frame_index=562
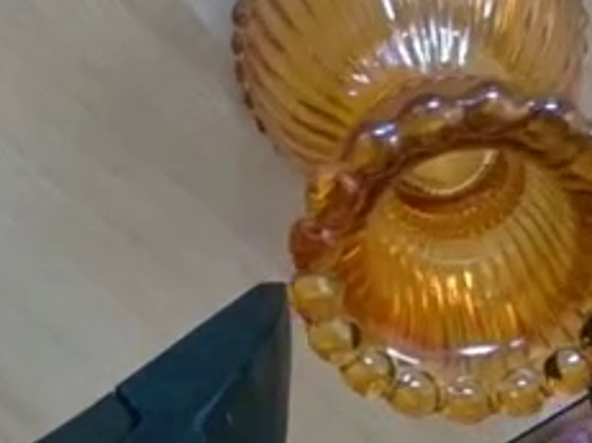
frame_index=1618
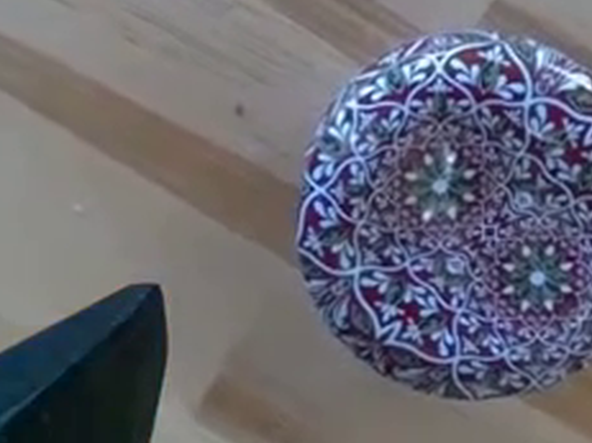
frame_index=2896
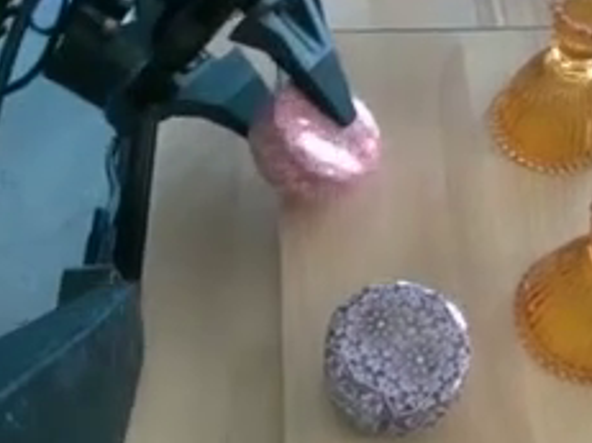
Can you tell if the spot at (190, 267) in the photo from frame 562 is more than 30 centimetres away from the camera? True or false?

False

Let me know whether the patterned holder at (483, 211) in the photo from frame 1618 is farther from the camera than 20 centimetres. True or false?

False

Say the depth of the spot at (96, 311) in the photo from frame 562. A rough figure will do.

The range from the camera to the spot at (96, 311) in the photo from frame 562 is 20 centimetres.

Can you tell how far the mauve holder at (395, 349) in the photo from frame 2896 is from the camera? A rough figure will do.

Looking through the camera, the mauve holder at (395, 349) in the photo from frame 2896 is about 35 centimetres away.

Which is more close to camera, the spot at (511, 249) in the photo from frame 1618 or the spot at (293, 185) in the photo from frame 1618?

Of the spot at (511, 249) in the photo from frame 1618 and the spot at (293, 185) in the photo from frame 1618, the one in front from the camera's view is the spot at (511, 249) in the photo from frame 1618.

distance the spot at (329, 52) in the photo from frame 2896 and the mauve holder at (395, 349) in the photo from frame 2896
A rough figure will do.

The spot at (329, 52) in the photo from frame 2896 and the mauve holder at (395, 349) in the photo from frame 2896 are 14 centimetres apart.

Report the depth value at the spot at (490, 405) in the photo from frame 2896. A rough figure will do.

The spot at (490, 405) in the photo from frame 2896 is at a depth of 38 centimetres.

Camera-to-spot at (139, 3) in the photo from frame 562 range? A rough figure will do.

The spot at (139, 3) in the photo from frame 562 sits 17 centimetres from the camera.

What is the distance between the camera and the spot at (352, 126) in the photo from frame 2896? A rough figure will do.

The distance between the lens and the spot at (352, 126) in the photo from frame 2896 is 42 centimetres.

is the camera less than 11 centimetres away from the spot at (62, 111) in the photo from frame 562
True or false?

False

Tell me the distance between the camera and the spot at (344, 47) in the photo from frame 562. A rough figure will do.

The depth of the spot at (344, 47) in the photo from frame 562 is 13 centimetres.

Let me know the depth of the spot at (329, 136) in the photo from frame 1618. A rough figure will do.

The range from the camera to the spot at (329, 136) in the photo from frame 1618 is 13 centimetres.

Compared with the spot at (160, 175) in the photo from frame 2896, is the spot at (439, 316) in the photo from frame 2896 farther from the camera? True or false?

False

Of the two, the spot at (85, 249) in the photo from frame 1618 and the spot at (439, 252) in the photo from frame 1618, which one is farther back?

Of the spot at (85, 249) in the photo from frame 1618 and the spot at (439, 252) in the photo from frame 1618, the more distant from the viewpoint is the spot at (85, 249) in the photo from frame 1618.

